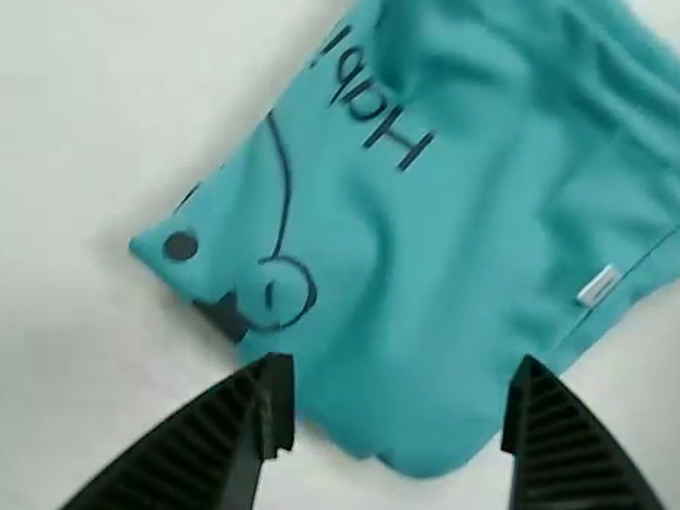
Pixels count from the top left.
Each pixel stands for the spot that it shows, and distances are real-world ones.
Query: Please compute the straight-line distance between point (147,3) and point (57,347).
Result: 13.8 cm
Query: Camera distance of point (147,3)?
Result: 25.0 cm
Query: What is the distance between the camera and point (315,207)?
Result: 22.6 cm
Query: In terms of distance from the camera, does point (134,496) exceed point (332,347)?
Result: Nope
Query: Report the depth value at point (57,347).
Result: 26.0 cm
